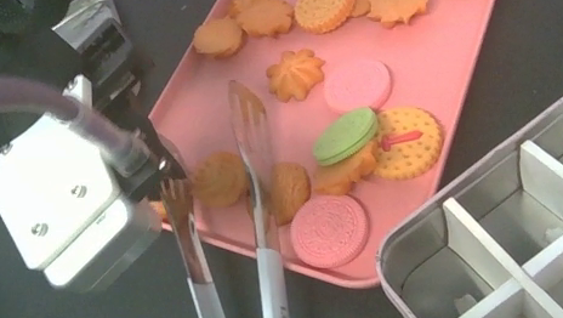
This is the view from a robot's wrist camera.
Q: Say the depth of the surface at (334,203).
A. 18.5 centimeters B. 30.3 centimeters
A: B
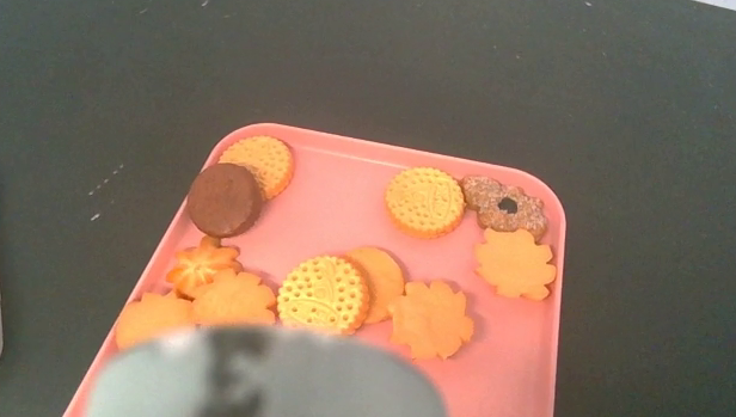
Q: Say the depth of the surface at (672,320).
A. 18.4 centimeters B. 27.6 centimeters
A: B
